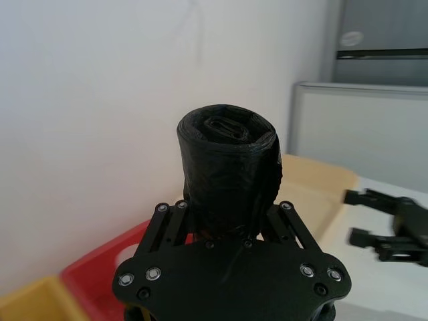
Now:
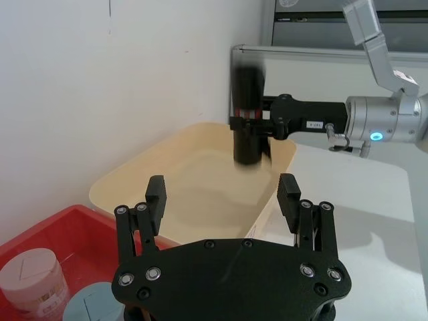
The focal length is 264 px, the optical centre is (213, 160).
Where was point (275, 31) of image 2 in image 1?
[337, 68]
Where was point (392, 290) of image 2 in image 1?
out of view
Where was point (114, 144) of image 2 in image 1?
hidden
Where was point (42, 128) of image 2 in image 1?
[145, 153]
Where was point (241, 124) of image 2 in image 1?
moved
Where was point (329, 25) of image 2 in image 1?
[393, 61]
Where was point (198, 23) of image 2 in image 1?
[266, 66]
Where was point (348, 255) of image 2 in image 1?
[415, 291]
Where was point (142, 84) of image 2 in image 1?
hidden
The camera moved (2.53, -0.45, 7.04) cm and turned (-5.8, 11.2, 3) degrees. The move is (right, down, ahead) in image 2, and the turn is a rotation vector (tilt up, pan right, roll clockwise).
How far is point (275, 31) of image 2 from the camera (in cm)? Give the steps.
Same point in image 1: (337, 68)
Lens distortion: small
Corrected for the turn = (337, 68) rotated by (5.8, -11.2, -3) degrees = (277, 39)
Shift in y = 39 - 31 = 8 px, too small to triangulate
Estimated depth: about 84.8 cm
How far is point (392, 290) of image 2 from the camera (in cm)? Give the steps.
Same point in image 1: out of view, so can't triangulate
Estimated depth: about 35.7 cm
